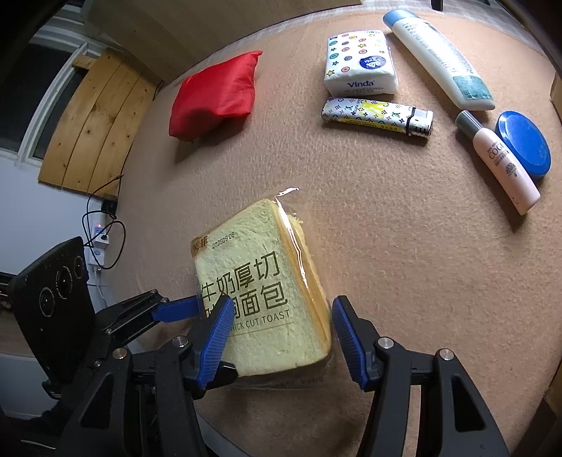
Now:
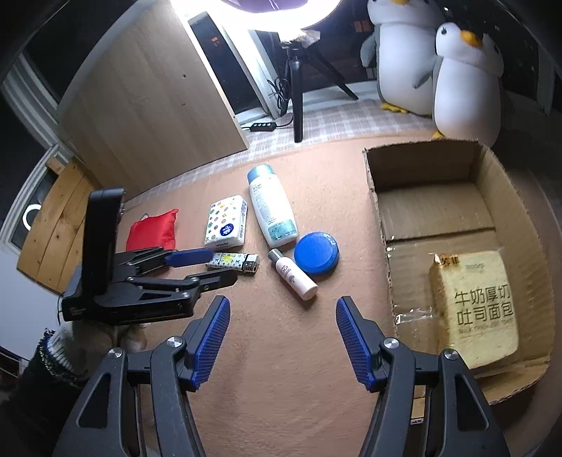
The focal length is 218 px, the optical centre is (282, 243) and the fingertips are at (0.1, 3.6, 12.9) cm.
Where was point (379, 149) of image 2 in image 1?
out of view
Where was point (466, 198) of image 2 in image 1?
out of view
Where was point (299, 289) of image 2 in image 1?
[522, 191]
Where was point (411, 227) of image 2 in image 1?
out of view
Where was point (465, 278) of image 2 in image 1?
out of view
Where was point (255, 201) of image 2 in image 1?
[415, 40]
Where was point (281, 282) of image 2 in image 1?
[476, 170]
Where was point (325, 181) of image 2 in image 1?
[497, 61]
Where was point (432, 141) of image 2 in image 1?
out of view
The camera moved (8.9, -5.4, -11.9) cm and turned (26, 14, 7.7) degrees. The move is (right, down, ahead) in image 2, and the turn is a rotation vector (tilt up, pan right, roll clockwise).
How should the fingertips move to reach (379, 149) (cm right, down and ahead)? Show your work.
Same point in image 1: out of view, so can't triangulate
Estimated depth ≈ 20.5 cm
Right of the camera ≈ 10.6 cm
Down from the camera ≈ -10.2 cm
Offset = (right, down, depth) − fingertips = (10.6, -10.2, 20.5) − (0.1, 3.6, 12.9) = (10.5, -13.8, 7.6) cm
Between the fingers? no
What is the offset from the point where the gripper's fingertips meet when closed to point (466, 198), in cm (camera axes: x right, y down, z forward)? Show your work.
Same point in image 1: out of view, so can't triangulate
Estimated depth ≈ 19.1 cm
Right of the camera ≈ 22.7 cm
Down from the camera ≈ -5.5 cm
Offset = (right, down, depth) − fingertips = (22.7, -5.5, 19.1) − (0.1, 3.6, 12.9) = (22.6, -9.1, 6.2) cm
Between the fingers? no
